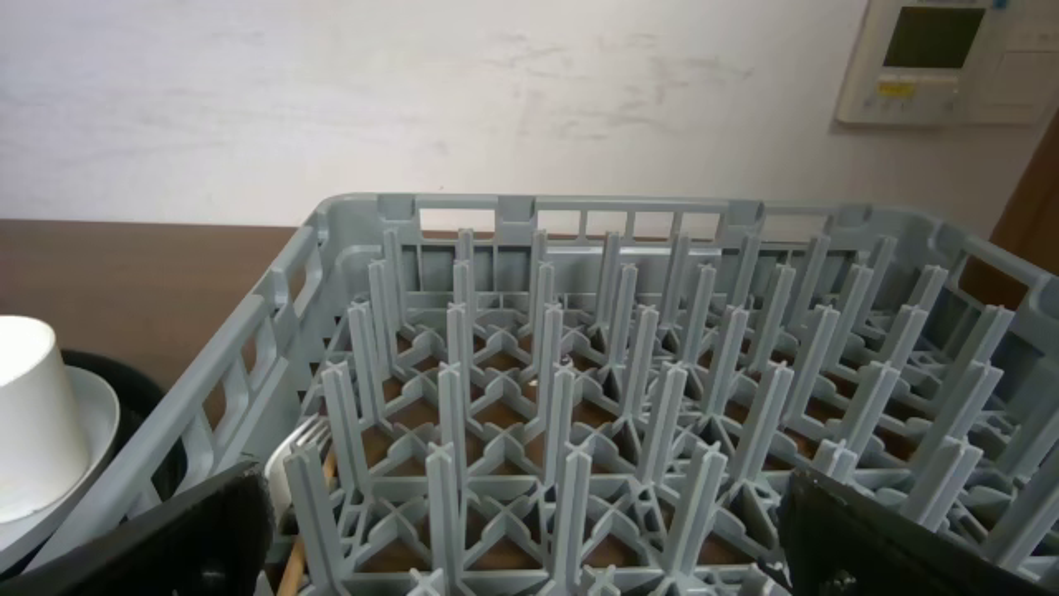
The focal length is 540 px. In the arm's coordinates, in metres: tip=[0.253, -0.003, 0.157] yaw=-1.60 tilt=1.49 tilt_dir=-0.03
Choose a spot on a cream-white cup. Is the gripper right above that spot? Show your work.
Cream-white cup: at (42, 437)
Spot straight below the gripper: below the image
Error right in the image ≈ -0.219 m
Error up in the image ≈ 0.113 m
Image right, in the arm's axes = (cos(yaw), sin(yaw)) = (cos(-1.60), sin(-1.60)) = (-0.029, -1.000)
Image up, in the arm's axes = (-sin(yaw), cos(yaw)) = (1.000, -0.029)
Move = error right * image right + error up * image up = -0.219 * (-0.029, -1.000) + 0.113 * (1.000, -0.029) = (0.119, 0.216) m
Target = tip + move = (0.253, -0.003) + (0.119, 0.216) = (0.372, 0.213) m
Length of the move = sqrt(0.119^2 + 0.216^2) = 0.247 m
Lined up (within 0.02 m)? 0.247 >= 0.02, so no
